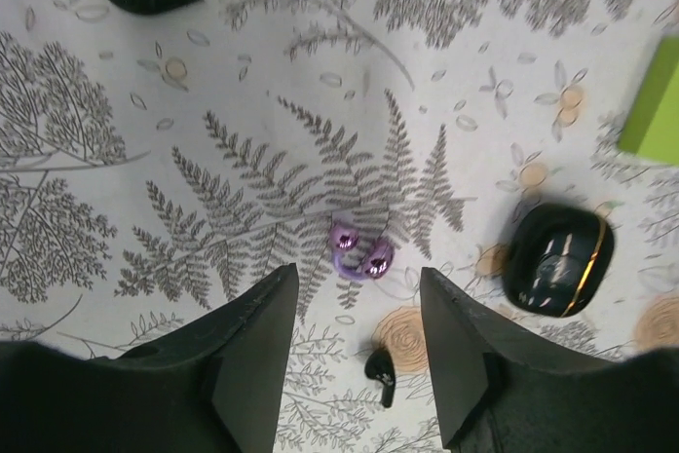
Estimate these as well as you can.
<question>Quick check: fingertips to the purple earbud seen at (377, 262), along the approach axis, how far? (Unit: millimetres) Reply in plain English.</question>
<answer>Only counting the approach direction, the purple earbud seen at (377, 262) is forward of the fingertip plane by 27 mm.</answer>
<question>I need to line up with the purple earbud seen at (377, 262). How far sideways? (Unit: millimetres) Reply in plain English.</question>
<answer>Centering the tool tip on the purple earbud seen at (377, 262) calls for a sideways translation of 8 mm to the right.</answer>
